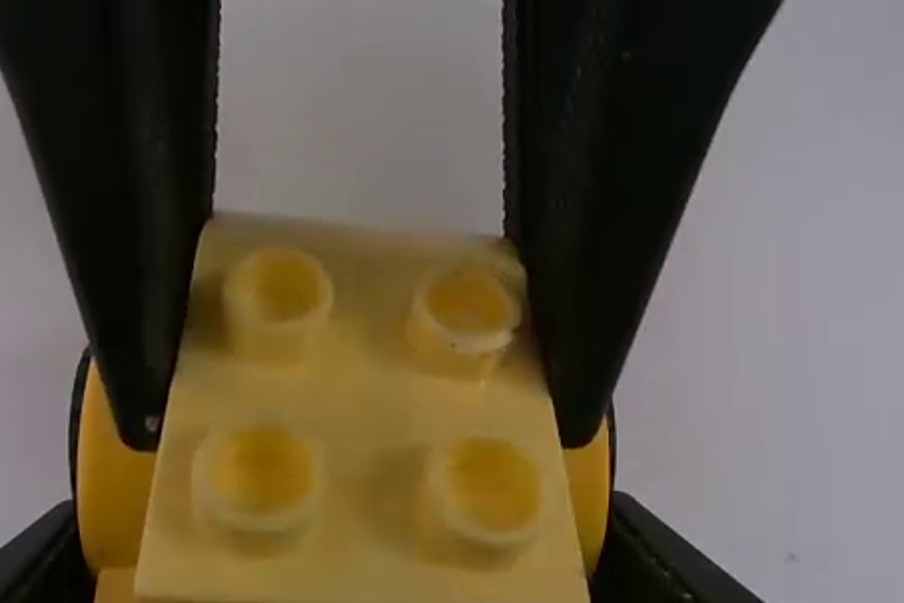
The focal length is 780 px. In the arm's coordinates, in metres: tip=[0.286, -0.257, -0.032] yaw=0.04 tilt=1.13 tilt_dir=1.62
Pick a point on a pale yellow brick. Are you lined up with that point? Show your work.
Pale yellow brick: at (358, 572)
Going straight down, the gripper lands at: (342, 544)
Error right in the picture ~ 0.002 m
Error up in the picture ~ -0.013 m
Picture right, in the arm's axes = (cos(yaw), sin(yaw)) = (cos(0.04), sin(0.04)) = (0.999, 0.040)
Picture up, in the arm's axes = (-sin(yaw), cos(yaw)) = (-0.040, 0.999)
Move = error right * picture right + error up * picture up = 0.002 * (0.999, 0.040) + (-0.013) * (-0.040, 0.999) = (0.003, -0.013) m
Goal = tip + move = (0.286, -0.257) + (0.003, -0.013) = (0.289, -0.270) m
Length of the move = sqrt(0.003**2 + (-0.013)**2) = 0.013 m
Lined up (within 0.02 m)? 0.013 < 0.02, so yes
